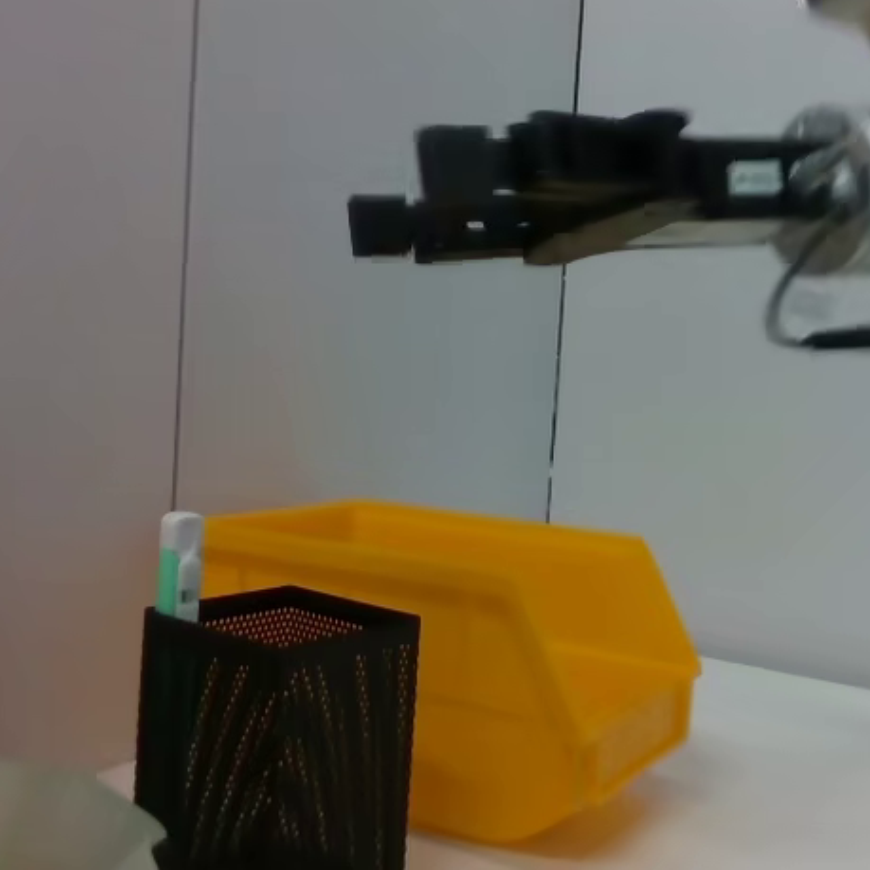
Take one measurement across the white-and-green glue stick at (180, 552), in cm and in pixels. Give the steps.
Physical span ~ 3.7 cm
Endpoints: (176, 616), (184, 512)
Span in pixels = sqrt((184 - 176)**2 + (616 - 512)**2) = 104 px
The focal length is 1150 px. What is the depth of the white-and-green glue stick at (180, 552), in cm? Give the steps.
Distance = focal length * physical span / span in pixels = 1150 * 3.7 / 104 = 40.9 cm
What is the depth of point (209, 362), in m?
0.590
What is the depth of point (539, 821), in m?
0.471
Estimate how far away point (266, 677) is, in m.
0.375
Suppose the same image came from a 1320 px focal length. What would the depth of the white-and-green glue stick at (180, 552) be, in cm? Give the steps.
Distance = focal length * physical span / span in pixels = 1320 * 3.7 / 104 = 47.0 cm
